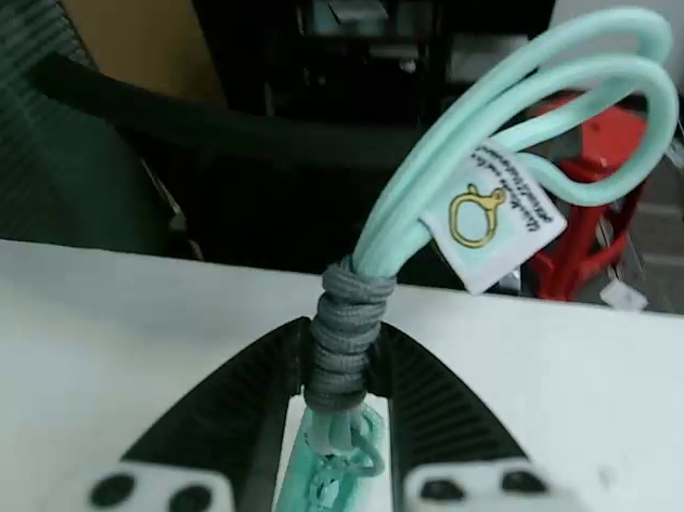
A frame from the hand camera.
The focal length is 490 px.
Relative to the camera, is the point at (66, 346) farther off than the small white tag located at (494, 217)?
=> yes
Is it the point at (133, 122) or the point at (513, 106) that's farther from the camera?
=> the point at (133, 122)
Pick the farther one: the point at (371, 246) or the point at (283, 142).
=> the point at (283, 142)
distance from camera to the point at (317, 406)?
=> 13.4cm
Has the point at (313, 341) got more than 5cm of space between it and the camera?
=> yes
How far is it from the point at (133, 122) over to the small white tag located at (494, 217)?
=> 39.0cm
